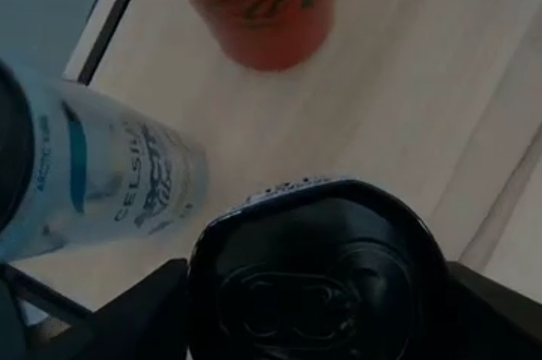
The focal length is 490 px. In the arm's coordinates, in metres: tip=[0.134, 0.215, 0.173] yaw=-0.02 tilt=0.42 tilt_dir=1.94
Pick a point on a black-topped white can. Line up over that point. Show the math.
Black-topped white can: pixel (314, 303)
Going straight down, the gripper lands at: (326, 288)
Gap right in the picture ≈ -0.002 m
Gap up in the picture ≈ -0.001 m
Picture right, in the arm's axes = (cos(yaw), sin(yaw)) = (cos(-0.02), sin(-0.02)) = (1.000, -0.020)
Picture up, in the arm's axes = (-sin(yaw), cos(yaw)) = (0.020, 1.000)
Move = gap right × picture right + gap up × picture up = -0.002 × (1.000, -0.020) + (-0.001) × (0.020, 1.000) = (-0.002, -0.001) m
Goal = tip + move = (0.134, 0.215) + (-0.002, -0.001) = (0.132, 0.214) m
Length of the move = √((-0.002)² + (-0.001)²) = 0.002 m
Lined up before the move (within 0.02 m)? 0.002 < 0.02, so yes
